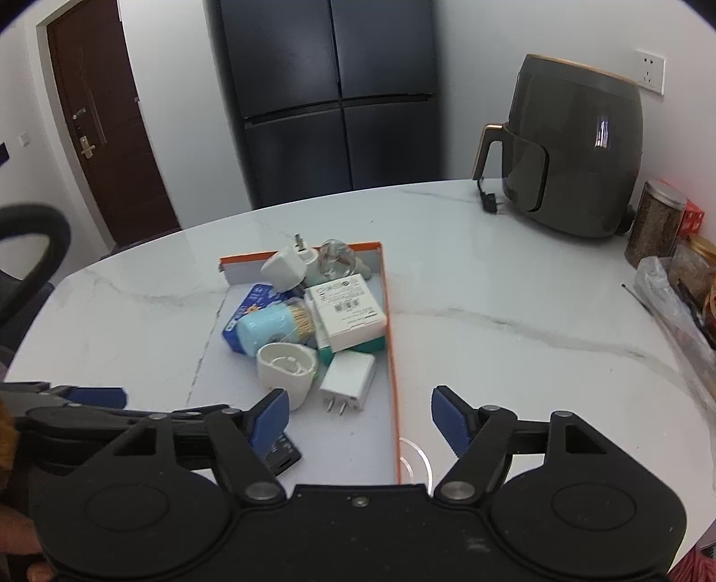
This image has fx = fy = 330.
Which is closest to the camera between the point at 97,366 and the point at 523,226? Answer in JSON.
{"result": "point at 97,366"}
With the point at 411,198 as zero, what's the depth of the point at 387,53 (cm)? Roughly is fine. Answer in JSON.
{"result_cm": 40}
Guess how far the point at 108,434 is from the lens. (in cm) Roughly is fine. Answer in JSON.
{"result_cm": 9}
